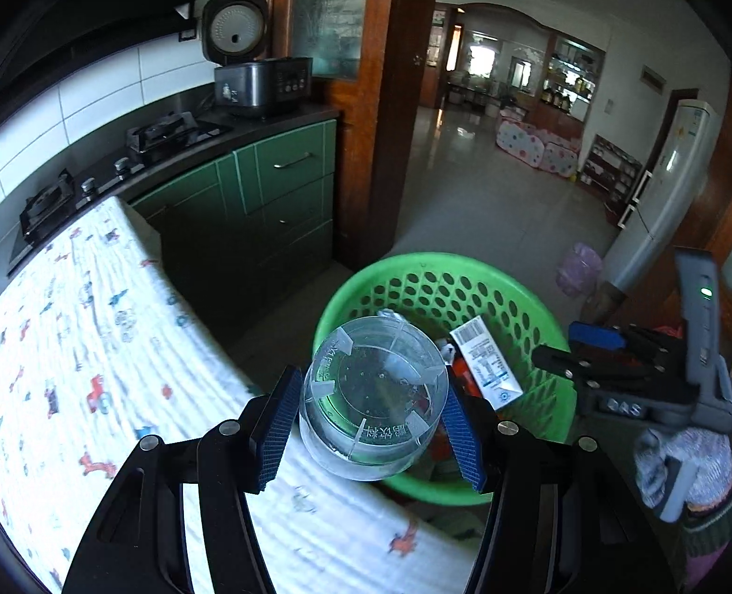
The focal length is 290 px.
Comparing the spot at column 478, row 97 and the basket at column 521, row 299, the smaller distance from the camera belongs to the basket at column 521, row 299.
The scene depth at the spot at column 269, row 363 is 40.8 in.
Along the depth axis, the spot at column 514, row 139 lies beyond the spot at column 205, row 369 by 107.2 in.
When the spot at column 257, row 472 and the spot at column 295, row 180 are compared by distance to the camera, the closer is the spot at column 257, row 472.
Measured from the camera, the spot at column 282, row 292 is 45.6 in away.
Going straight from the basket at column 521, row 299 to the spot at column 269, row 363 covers 36.9 in.
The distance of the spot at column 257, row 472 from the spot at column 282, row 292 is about 45.0 in.
